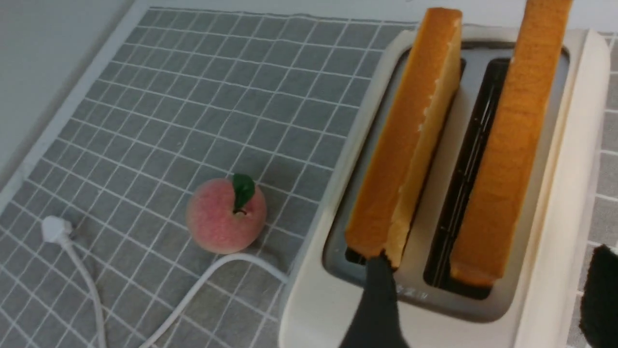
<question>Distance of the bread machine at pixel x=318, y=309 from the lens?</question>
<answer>About 21.7 cm.</answer>
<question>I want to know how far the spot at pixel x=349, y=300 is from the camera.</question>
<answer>About 21.2 cm.</answer>
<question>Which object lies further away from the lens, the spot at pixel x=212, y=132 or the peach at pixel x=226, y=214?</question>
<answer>The spot at pixel x=212, y=132.</answer>
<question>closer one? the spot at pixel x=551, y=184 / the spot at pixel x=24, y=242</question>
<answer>The spot at pixel x=551, y=184.</answer>
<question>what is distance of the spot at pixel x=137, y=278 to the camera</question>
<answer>About 51.6 cm.</answer>
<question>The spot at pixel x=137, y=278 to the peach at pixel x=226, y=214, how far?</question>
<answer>About 17.4 cm.</answer>
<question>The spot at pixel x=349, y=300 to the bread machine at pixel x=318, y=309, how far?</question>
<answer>About 1.7 cm.</answer>
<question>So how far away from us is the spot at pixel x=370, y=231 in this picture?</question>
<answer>About 17.0 cm.</answer>
